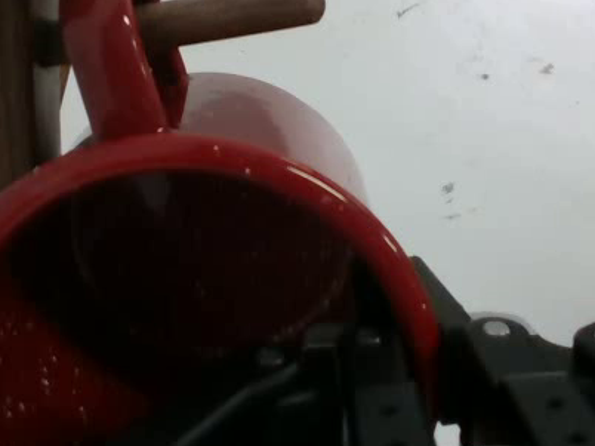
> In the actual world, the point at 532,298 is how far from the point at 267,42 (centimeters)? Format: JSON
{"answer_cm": 23}
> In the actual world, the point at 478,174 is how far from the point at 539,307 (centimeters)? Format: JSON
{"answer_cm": 9}
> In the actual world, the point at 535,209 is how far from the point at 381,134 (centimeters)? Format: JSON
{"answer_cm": 11}
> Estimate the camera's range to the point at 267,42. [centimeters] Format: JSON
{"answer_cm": 58}
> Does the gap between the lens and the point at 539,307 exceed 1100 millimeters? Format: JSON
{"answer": false}
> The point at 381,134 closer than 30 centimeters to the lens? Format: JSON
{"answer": false}
